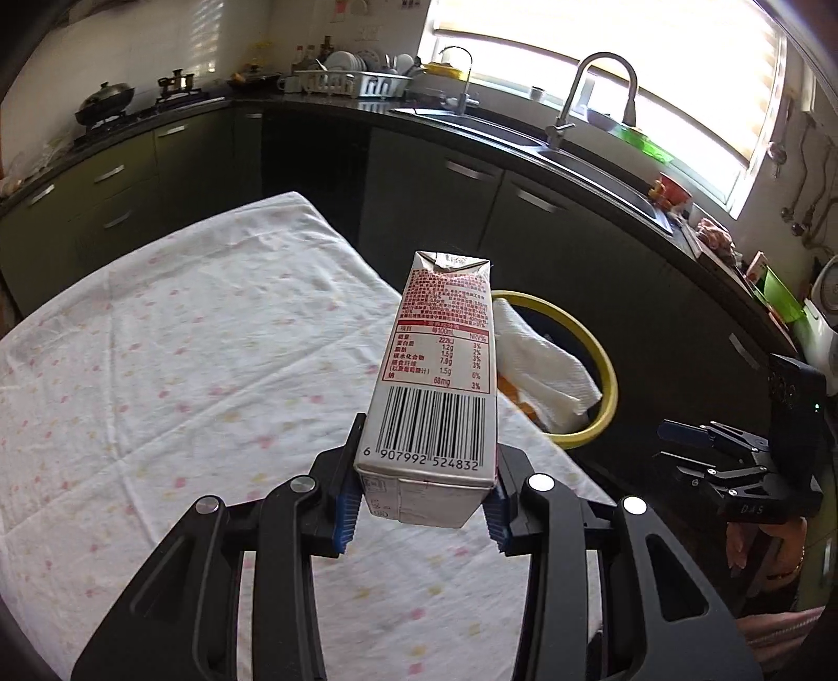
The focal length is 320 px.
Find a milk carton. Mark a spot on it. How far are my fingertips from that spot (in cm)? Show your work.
Where the fingertips would meet: pixel (415, 429), depth ≈ 13.1 cm
Milk carton: pixel (437, 377), depth ≈ 9.8 cm
Ahead = object depth − fingertip depth = 9.8 − 13.1 = -3.3 cm
Right of the fingertips ≈ 0.7 cm
Down from the fingertips ≈ -2.5 cm
Total distance = √(ahead² + right² + down²) = √((-3.3)² + 0.7² + (-2.5)²) = 4.2 cm
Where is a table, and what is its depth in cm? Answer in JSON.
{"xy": [173, 336], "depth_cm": 22.5}
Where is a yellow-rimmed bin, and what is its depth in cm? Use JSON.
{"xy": [602, 361], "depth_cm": 37.6}
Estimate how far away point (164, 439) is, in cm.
16.8
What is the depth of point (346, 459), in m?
0.087
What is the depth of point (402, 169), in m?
0.759
